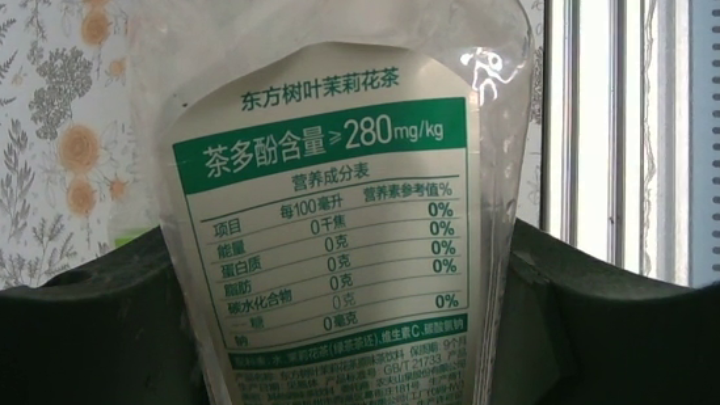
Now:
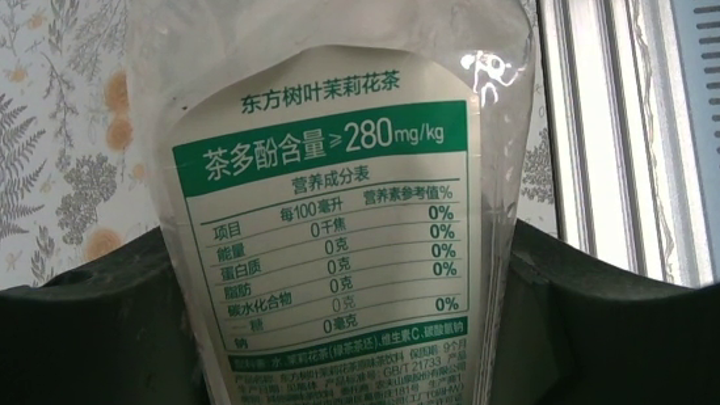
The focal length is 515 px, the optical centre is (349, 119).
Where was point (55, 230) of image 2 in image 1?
[28, 123]
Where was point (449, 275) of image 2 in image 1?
moved
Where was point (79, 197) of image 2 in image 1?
[53, 91]
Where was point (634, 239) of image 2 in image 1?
[616, 163]
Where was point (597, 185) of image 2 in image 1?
[586, 108]
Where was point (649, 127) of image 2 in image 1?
[647, 53]
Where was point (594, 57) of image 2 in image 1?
out of view
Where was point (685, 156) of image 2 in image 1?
[678, 84]
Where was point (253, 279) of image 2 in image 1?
moved
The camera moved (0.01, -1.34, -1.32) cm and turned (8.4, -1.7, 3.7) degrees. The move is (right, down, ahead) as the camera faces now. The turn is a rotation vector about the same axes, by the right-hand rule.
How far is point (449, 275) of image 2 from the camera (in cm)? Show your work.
Same point in image 1: it moved, so can't triangulate
Depth by eye ≈ 7.8 cm
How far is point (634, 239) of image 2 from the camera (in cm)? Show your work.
Same point in image 1: (616, 163)
Lens distortion: small
Without the rotation = (616, 163) rotated by (-8.4, 1.7, -3.7) degrees = (647, 223)
Shift in y = 223 - 239 = -16 px
Pixels from centre = 223 - 119 = 104 px
Depth = (focal length × move down - pixels from centre × move ahead) / shift = (515 × (-1.34) - 104 × (-1.32)) / (-16) = (-690.1 - (-137.28)) / (-16) = -552.82 / (-16) = 34.6 cm
